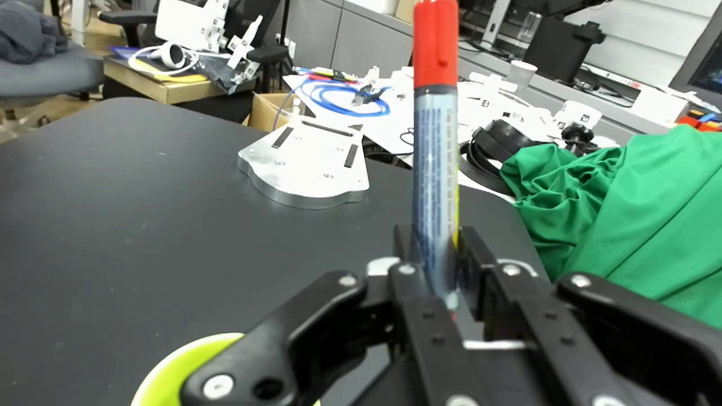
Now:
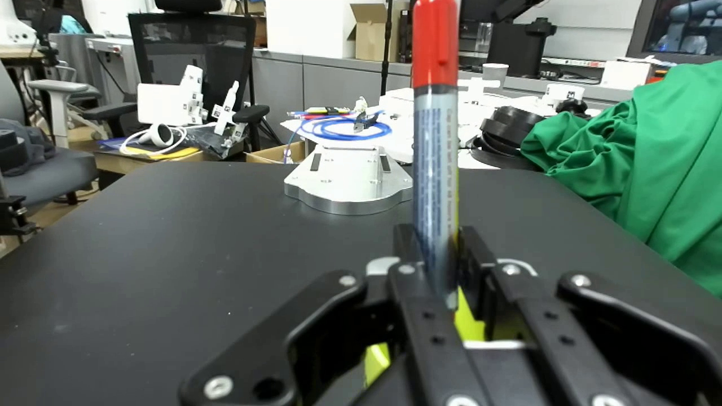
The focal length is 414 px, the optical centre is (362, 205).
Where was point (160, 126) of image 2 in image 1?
[173, 46]
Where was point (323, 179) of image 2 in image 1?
[278, 160]
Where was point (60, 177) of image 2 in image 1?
[65, 76]
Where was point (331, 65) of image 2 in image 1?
[369, 17]
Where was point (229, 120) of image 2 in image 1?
[243, 56]
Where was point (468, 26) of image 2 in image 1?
[518, 11]
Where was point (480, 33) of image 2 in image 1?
[527, 22]
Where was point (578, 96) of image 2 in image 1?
[592, 122]
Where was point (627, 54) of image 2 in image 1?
[671, 83]
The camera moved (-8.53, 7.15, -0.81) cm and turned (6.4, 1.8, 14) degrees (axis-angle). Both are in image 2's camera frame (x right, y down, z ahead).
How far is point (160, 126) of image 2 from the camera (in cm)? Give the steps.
In image 1: (173, 46)
Lens distortion: small
With the camera's turn undone = (173, 46) rotated by (-6.4, -1.8, -14) degrees = (136, 145)
Parallax in x = 136 - 160 = -24 px
Pixels from centre = 136 - 362 = -226 px
Depth = (focal length * move right - pixels from centre * move ahead) / parallax = (414 * (-8.53) - (-226) * (-0.81)) / (-24) = (-3531.42 - 183.06) / (-24) = -3714.48 / (-24) = 154.8 cm
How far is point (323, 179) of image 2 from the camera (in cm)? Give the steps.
In image 1: (278, 160)
Lens distortion: small
With the camera's turn undone = (278, 160) rotated by (-6.4, -1.8, -14) degrees = (262, 229)
Parallax in x = 262 - 323 = -61 px
Pixels from centre = 262 - 362 = -100 px
Depth = (focal length * move right - pixels from centre * move ahead) / parallax = (414 * (-8.53) - (-100) * (-0.81)) / (-61) = (-3531.42 - 81) / (-61) = -3612.42 / (-61) = 59.2 cm
